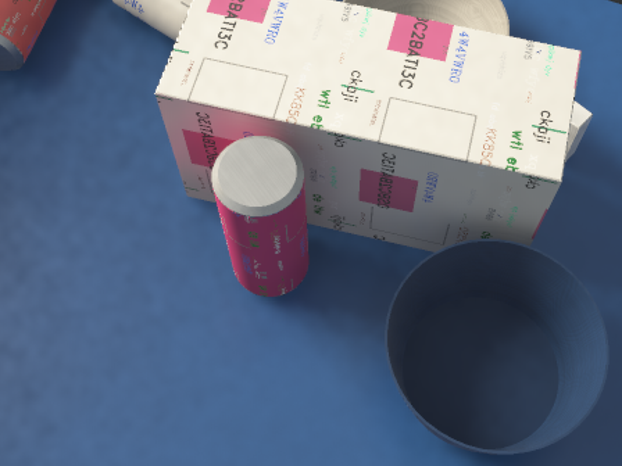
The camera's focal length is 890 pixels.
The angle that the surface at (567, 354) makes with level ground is 77 degrees.
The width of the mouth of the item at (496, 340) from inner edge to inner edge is 13.1 centimetres.
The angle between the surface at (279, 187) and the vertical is 89 degrees.
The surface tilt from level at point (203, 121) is 90 degrees.
